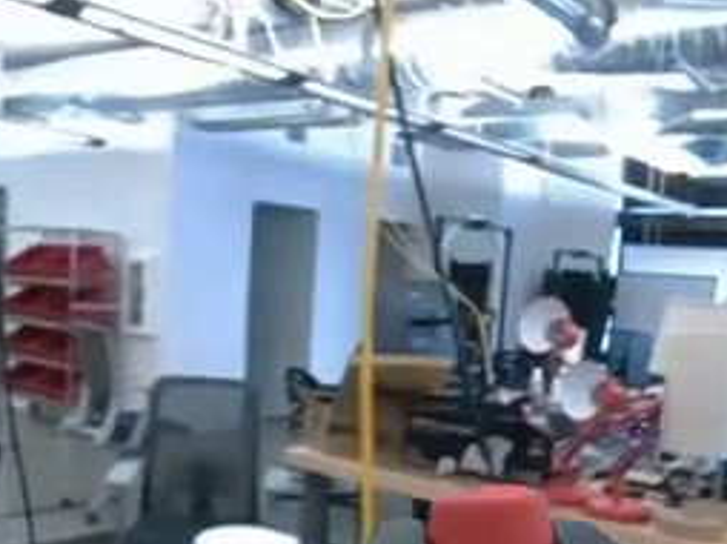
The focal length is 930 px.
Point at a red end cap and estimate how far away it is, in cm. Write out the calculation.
Location: (490, 539)
Endpoints: (427, 541), (553, 541)
Span in the image = 553 - 427 = 126 px
True span ≈ 1.3 cm
Depth = focal length · true span / span in the image = 930 · 1.3 / 126 = 9.6 cm
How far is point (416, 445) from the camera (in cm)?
241.8
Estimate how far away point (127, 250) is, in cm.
534.9
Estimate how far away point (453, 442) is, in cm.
235.0
